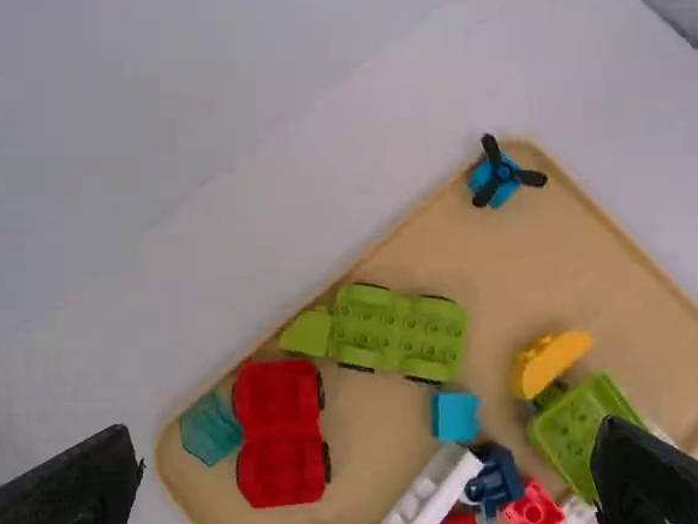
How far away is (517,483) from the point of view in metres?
0.302

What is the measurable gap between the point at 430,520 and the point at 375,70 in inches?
13.95

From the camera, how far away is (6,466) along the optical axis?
1.124 feet

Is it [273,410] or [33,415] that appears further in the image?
[33,415]

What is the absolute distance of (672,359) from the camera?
0.349 m

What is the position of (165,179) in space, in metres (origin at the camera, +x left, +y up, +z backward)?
(0.147, 0.066, -0.382)

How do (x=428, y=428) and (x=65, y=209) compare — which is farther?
(x=65, y=209)

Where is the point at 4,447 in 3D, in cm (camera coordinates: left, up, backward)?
(25.4, -13.7, -34.6)

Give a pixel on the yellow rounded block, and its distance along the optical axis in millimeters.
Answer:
(550, 362), 319 millimeters

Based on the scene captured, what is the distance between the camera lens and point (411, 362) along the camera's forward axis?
0.327 metres

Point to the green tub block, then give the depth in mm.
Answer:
(583, 426), 314 mm

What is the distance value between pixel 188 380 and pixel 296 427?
9.5 cm

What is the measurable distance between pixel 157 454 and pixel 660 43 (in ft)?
1.778

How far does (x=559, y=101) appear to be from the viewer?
0.404m

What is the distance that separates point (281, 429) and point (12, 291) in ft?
0.787

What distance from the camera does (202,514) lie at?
32.8cm

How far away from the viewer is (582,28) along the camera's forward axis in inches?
16.54

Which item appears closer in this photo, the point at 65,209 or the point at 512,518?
the point at 512,518

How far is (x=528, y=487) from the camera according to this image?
0.311 meters
